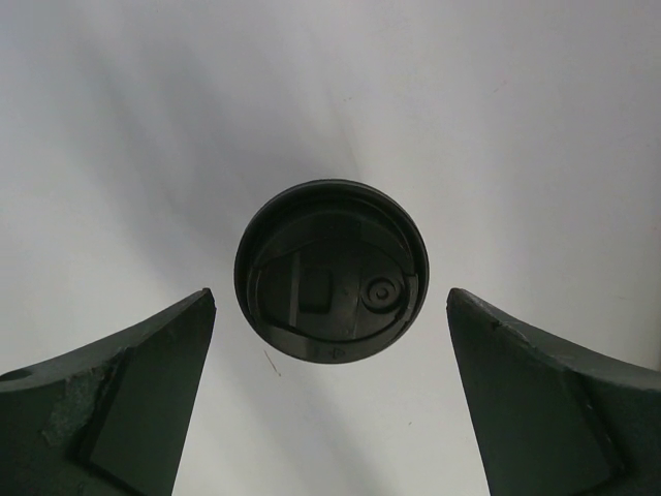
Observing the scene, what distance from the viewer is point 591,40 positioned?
9.23 inches

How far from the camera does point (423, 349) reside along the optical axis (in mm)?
298

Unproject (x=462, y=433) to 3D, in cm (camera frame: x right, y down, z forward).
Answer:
(10.6, 15.6, 32.7)

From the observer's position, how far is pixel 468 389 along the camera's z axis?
0.127 m

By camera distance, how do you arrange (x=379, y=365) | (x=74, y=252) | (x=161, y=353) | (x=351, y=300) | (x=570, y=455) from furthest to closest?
(x=379, y=365) → (x=74, y=252) → (x=351, y=300) → (x=161, y=353) → (x=570, y=455)

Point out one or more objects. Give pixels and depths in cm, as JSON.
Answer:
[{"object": "whole round lid", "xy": [331, 271], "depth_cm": 16.4}]

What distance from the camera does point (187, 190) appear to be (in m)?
0.252

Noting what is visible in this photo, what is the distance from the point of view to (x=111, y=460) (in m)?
0.081

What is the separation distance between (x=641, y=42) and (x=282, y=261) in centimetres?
25.0

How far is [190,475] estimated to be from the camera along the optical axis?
0.331 m

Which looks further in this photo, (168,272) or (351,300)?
(168,272)

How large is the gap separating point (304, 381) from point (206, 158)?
176mm

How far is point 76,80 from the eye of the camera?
23.0 cm

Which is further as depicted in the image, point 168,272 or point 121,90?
point 168,272

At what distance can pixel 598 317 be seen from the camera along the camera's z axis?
296mm

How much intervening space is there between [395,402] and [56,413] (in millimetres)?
282

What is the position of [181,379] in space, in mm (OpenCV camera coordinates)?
(-45, 40, 118)

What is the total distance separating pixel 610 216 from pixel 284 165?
222 millimetres
